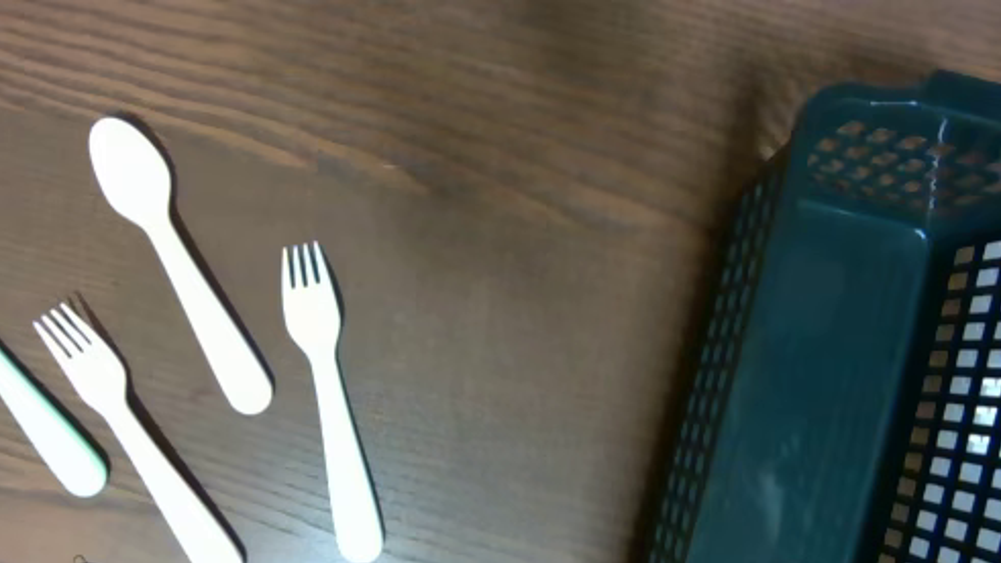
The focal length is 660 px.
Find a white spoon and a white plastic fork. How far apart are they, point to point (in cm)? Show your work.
White spoon: at (133, 172), depth ≈ 32.5 cm
White plastic fork: at (86, 357), depth ≈ 33.0 cm
Gap in the image plane ≈ 9.5 cm
Depth gap = 33.0 − 32.5 = 0.5 cm
Distance = √(gap in the image plane² + depth gap²) = √(9.5² + 0.5²) = 9.5 cm
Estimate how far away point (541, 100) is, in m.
0.330
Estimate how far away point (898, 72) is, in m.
0.326
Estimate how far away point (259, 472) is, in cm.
33.2
